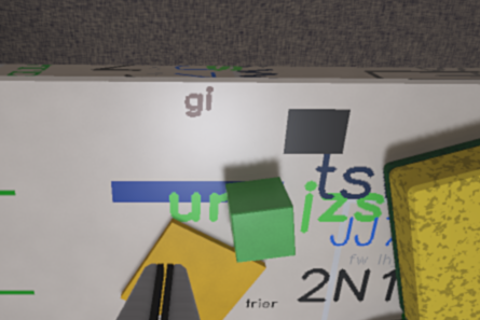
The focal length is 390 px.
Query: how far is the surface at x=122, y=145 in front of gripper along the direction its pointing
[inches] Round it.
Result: Approximately 4 in.
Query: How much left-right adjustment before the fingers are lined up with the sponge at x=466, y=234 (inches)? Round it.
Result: Right: 6 in.
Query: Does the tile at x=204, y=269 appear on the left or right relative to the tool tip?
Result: Right.
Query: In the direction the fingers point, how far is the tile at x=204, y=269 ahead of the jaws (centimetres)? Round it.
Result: Approximately 10 cm.
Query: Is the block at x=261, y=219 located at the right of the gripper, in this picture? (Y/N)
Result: Y.
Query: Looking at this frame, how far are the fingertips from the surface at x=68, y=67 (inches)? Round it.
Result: Approximately 6 in.
